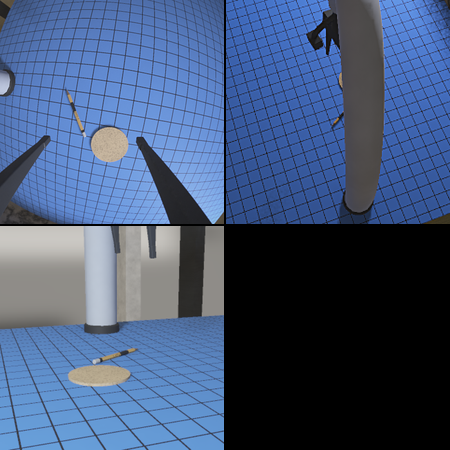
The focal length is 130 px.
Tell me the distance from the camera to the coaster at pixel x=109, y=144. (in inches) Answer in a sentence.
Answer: I'd estimate 12.1 inches.
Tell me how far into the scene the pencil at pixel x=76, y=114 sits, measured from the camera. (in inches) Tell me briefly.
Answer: Looks like 11.8 inches.
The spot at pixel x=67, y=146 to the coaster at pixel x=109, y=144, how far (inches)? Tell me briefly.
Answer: approx 4.5 inches
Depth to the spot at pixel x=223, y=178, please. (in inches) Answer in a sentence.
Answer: That's 12.4 inches.
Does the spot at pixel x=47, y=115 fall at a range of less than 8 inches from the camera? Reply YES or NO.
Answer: NO
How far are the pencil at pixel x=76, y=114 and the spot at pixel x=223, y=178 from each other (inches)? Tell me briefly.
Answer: About 23.2 inches.
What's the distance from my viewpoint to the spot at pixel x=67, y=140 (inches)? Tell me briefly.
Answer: Around 12.4 inches.
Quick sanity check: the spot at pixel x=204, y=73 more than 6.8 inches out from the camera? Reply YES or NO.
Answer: YES
